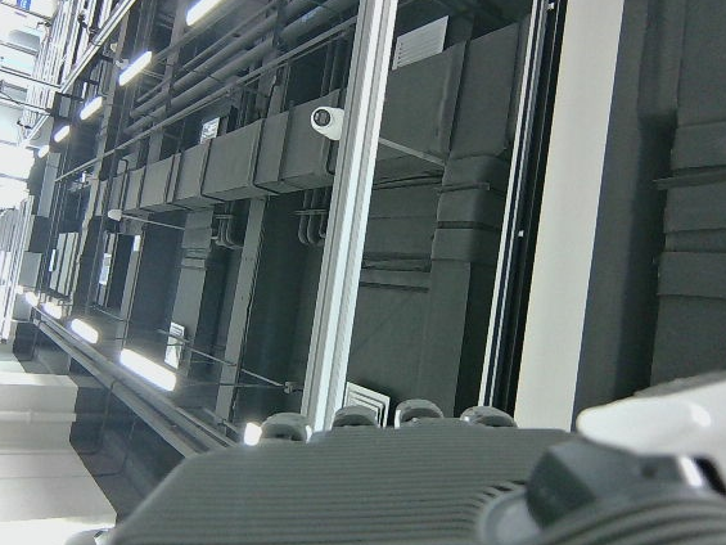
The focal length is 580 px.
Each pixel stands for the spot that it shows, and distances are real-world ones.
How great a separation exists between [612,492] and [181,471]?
0.249ft

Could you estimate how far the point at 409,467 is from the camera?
0.365 feet

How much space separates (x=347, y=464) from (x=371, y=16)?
1037mm

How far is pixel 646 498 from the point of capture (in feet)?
0.26

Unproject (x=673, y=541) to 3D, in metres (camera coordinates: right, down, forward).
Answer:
(0.040, 0.035, 0.075)

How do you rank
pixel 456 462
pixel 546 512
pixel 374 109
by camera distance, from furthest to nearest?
pixel 374 109, pixel 456 462, pixel 546 512

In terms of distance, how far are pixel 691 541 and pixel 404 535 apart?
0.04m

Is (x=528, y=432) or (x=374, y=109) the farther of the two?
(x=374, y=109)

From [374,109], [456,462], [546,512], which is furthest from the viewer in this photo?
[374,109]

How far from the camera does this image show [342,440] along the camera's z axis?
0.12 m

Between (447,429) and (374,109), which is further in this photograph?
(374,109)

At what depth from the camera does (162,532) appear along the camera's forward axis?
0.308ft

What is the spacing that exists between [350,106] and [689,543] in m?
0.98

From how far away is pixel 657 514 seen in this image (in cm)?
7.7

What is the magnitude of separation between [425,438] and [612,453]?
0.04m

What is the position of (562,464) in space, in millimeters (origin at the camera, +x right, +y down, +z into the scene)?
(31, 29, 90)

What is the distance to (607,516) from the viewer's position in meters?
0.08

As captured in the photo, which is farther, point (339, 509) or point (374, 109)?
point (374, 109)

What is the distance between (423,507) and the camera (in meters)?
0.10

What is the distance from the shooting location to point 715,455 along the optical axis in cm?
8.9

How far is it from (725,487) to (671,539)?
0.064 feet

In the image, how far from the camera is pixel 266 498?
10.3 cm

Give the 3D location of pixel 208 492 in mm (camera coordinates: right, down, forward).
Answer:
(-27, 39, 104)
